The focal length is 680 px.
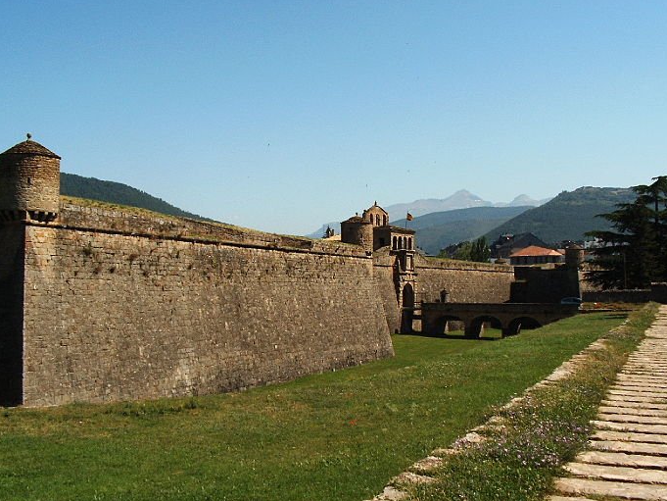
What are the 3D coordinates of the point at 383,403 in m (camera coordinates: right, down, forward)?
(0.92, 2.80, 12.30)

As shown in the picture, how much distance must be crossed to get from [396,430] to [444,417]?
931 mm

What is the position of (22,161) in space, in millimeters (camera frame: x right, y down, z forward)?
(-7326, -2092, 16030)

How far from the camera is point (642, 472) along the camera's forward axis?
6.78m

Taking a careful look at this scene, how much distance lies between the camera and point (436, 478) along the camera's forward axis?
6727mm

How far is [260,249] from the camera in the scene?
25670 mm

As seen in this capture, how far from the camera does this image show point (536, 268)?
6281cm

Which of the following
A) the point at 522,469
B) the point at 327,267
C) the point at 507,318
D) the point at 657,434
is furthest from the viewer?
the point at 507,318

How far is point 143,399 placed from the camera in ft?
57.7

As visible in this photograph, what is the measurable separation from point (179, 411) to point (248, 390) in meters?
8.94

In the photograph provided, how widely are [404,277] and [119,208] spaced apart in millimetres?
32941

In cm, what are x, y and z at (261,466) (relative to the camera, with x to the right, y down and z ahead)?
(-94, 280, 872)

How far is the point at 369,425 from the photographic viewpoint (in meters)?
10.6

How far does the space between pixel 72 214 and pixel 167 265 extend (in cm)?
380

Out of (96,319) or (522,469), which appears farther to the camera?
(96,319)

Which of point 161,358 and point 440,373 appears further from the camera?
point 161,358

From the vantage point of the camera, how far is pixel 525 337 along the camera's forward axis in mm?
23927

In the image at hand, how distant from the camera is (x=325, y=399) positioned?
13451 millimetres

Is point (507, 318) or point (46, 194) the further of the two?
point (507, 318)

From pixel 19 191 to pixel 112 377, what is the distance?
17.0 feet

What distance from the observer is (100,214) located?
1809 centimetres

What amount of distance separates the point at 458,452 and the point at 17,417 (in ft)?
31.5

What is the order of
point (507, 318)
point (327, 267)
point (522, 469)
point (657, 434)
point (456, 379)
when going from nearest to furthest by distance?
point (522, 469)
point (657, 434)
point (456, 379)
point (327, 267)
point (507, 318)
